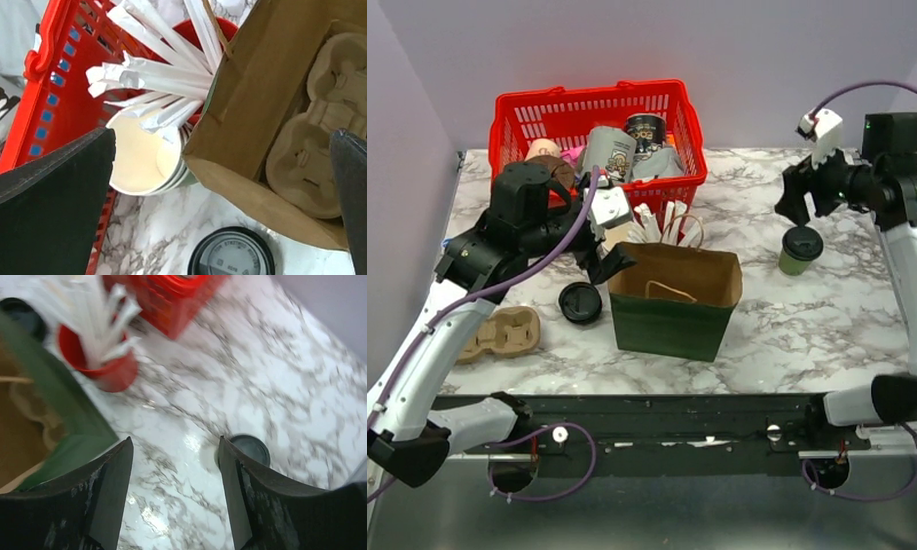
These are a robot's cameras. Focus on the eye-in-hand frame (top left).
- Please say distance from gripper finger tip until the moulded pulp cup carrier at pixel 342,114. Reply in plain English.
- Approximately 31.2 centimeters.
